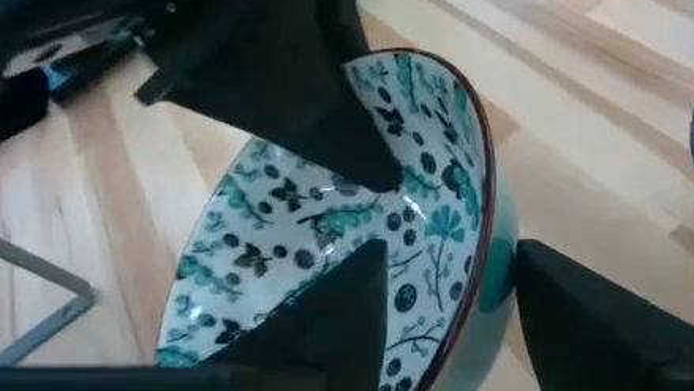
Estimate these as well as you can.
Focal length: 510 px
Along the camera's viewing axis, point <495, 231> is four inches out.
The distance from the camera to point <143, 238> exceeds that to point <448, 257> by nine inches.
Point <601, 337> is at a depth of three inches.
Given point <666, 361> and point <136, 79>, the farther one from the lens is point <136, 79>.
The scene depth at point <511, 10> is thirteen inches.
The straight-line distance between point <601, 337> and point <448, 257> is three inches.
The estimated distance from point <136, 79> to point <511, 10> is fourteen inches.
